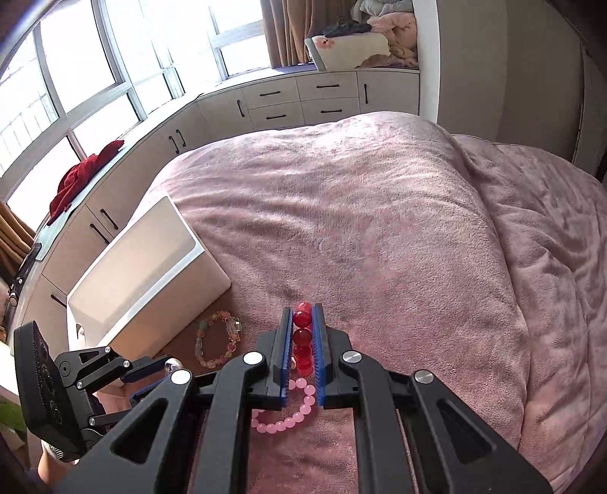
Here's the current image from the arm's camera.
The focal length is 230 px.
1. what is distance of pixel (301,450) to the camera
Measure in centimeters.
18.3 centimeters
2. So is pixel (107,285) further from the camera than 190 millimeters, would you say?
yes
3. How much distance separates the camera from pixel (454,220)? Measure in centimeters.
25.5 centimeters
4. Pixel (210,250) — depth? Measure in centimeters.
36.4 centimeters
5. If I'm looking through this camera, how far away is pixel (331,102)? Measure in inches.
47.0 inches
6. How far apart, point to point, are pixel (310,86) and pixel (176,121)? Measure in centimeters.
84.0 centimeters
